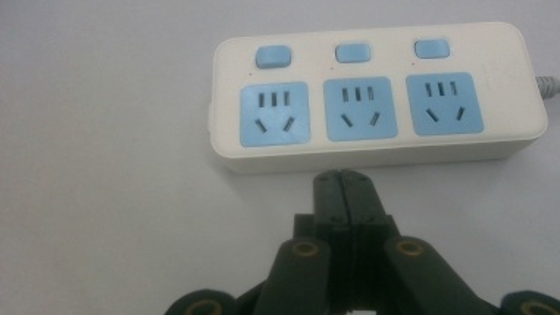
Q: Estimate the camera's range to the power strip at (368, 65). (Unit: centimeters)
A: I'd estimate 16.6 cm.
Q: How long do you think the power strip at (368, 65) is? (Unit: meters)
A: Approximately 0.167 m.
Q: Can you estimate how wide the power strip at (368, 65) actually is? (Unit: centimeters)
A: About 7.3 cm.
